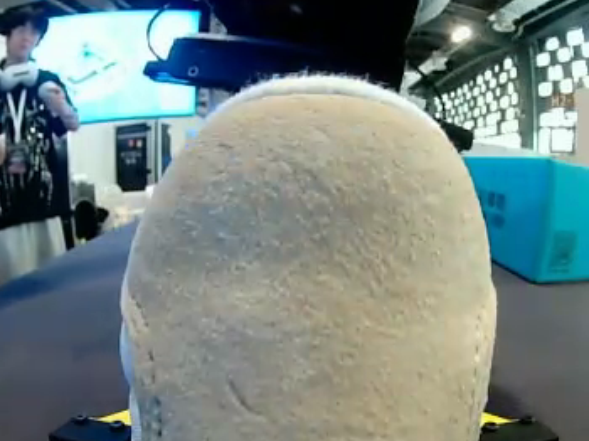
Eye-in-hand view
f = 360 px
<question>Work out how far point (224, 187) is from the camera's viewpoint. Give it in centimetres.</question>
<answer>That's 5.6 centimetres.</answer>
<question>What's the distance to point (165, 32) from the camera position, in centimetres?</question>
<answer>Approximately 166.8 centimetres.</answer>
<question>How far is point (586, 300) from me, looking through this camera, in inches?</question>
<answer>Roughly 10.7 inches.</answer>
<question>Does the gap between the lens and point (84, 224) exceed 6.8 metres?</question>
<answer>no</answer>
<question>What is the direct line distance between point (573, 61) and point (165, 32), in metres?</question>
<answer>Around 5.982 metres.</answer>
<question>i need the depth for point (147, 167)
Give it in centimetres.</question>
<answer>422.7 centimetres from the camera.</answer>
